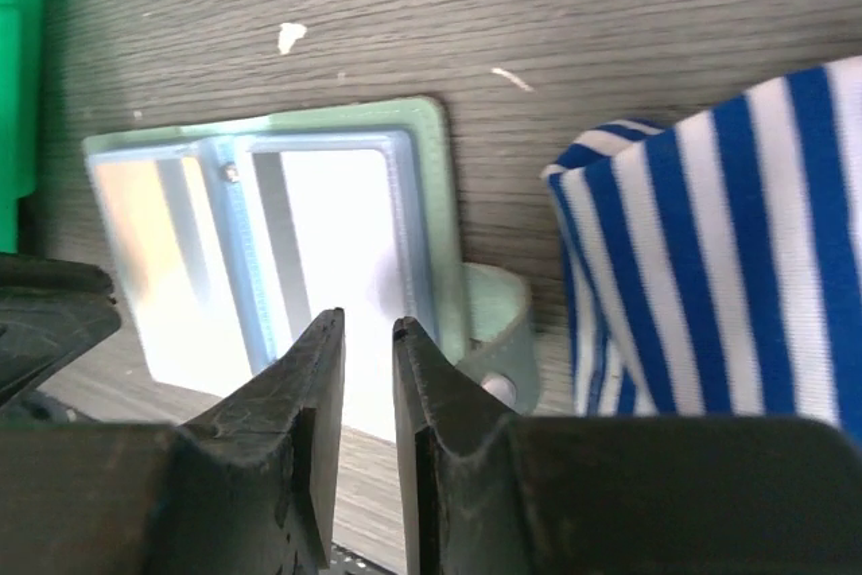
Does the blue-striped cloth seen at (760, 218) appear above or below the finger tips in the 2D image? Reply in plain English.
In the 2D image, the blue-striped cloth seen at (760, 218) is above the finger tips.
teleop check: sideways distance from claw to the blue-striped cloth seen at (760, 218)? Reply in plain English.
Measured left/right from the fingertips, the blue-striped cloth seen at (760, 218) sits 5.7 cm to the right.
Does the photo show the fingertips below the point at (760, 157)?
Yes.
